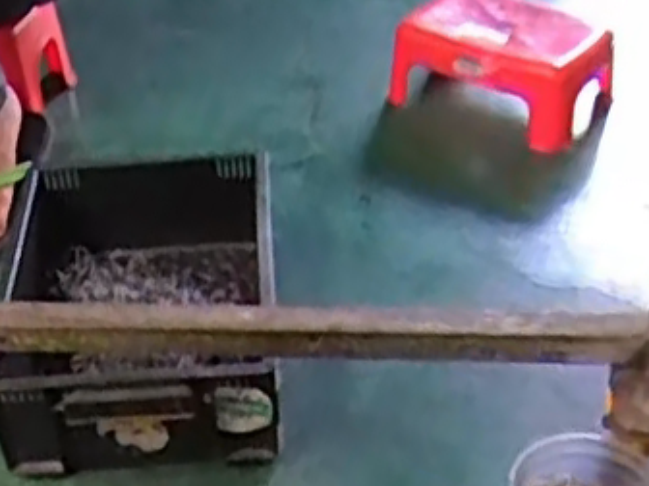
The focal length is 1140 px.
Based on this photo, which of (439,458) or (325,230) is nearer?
(439,458)

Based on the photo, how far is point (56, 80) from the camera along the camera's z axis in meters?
1.552

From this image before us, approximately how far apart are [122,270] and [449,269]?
369mm

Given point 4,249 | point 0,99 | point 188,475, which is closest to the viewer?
point 188,475

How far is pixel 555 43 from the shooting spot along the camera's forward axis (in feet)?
4.759

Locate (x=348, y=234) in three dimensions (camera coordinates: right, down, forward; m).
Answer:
(0.027, -0.009, 1.281)

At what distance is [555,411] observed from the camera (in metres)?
1.077

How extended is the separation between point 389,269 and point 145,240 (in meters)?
0.270

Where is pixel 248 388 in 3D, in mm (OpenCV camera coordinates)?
(-63, 121, 939)

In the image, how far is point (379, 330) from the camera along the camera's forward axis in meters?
0.878

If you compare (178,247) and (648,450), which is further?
(178,247)

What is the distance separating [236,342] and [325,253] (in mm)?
384

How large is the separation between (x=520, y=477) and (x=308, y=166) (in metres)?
0.575

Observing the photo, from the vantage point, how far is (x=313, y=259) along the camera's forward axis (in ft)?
4.177

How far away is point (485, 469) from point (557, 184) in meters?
0.672

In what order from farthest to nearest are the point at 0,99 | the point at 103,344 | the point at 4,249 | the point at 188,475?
the point at 0,99 > the point at 4,249 > the point at 188,475 > the point at 103,344

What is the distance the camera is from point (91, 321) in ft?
2.941

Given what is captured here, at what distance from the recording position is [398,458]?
37.91 inches

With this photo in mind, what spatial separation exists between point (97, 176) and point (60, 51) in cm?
39.4

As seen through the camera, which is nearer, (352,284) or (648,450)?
(648,450)

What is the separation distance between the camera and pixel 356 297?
1.291 meters

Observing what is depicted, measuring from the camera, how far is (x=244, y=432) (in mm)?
980

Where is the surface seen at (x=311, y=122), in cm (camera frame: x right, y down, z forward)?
(-1.6, -14.9, 142.9)
